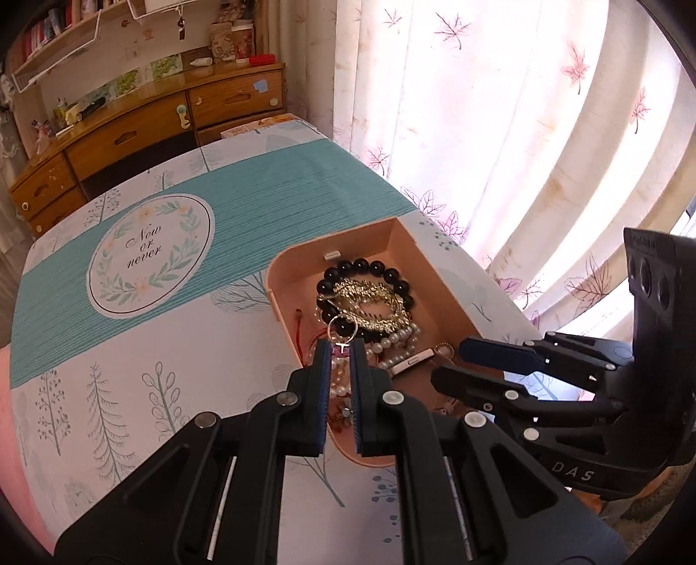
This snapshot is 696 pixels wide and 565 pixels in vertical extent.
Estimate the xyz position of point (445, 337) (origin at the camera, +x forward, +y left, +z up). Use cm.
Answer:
(21.8, -9.3, -5.6)

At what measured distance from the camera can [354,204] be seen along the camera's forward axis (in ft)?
1.070

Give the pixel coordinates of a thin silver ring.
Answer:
[342,327]

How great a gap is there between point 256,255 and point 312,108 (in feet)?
2.447

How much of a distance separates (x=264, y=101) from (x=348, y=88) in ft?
1.275

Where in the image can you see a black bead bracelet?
(383, 267)

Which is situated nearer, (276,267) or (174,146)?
(276,267)

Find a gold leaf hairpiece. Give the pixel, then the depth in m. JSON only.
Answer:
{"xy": [370, 300], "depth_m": 0.237}

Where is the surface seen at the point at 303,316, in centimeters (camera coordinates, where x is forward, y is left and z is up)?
(22.7, 3.1, -3.7)

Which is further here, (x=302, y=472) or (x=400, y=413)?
(x=302, y=472)

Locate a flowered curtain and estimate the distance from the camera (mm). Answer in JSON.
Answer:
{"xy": [500, 131], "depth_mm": 283}

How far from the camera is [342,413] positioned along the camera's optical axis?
17.0 centimetres

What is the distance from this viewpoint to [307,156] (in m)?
0.393

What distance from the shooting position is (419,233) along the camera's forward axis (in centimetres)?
30.1

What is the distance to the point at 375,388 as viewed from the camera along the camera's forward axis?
88 millimetres

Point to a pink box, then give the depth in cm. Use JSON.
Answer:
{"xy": [405, 244], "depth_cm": 23.8}

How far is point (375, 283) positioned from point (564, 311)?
26.3cm

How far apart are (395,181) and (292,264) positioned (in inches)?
14.97

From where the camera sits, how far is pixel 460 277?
10.46 inches

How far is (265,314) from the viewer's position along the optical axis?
0.754 ft

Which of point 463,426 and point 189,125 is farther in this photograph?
point 189,125

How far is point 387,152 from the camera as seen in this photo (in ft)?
1.820
